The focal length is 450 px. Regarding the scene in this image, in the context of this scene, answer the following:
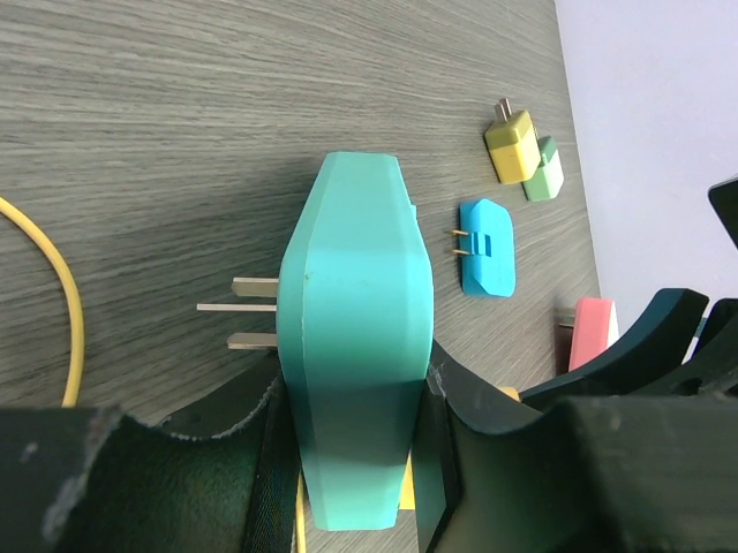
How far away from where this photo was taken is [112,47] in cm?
14.0

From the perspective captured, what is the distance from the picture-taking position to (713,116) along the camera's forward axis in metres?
0.51

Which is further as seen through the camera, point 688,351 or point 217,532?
point 688,351

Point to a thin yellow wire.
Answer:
(72,310)

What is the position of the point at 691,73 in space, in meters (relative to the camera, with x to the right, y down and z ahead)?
(0.366, -0.235, 0.510)

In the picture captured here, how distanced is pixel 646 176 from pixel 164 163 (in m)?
0.59

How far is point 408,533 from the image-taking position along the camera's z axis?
23.1 centimetres

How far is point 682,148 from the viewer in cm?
53.0

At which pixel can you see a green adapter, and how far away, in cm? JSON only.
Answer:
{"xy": [544, 171], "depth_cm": 37.7}

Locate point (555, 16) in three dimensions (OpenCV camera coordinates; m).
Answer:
(0.220, -0.313, 0.533)

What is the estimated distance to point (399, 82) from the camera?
0.26 metres

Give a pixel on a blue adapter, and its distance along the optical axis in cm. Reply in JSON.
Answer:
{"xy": [488, 248], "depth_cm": 29.9}

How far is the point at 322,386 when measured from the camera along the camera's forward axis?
0.317ft

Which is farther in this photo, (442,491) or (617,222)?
(617,222)

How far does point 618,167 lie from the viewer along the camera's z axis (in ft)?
1.88

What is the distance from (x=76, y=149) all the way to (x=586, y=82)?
24.04 inches

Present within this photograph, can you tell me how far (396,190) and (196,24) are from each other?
0.10m

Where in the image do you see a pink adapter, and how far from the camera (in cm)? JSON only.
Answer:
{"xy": [593, 327], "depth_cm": 40.4}

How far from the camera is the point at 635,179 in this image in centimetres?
56.5

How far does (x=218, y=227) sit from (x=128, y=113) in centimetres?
4.6

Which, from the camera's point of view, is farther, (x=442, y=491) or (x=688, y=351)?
(x=688, y=351)

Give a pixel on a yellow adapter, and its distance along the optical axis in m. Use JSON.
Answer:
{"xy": [511, 146], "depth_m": 0.334}
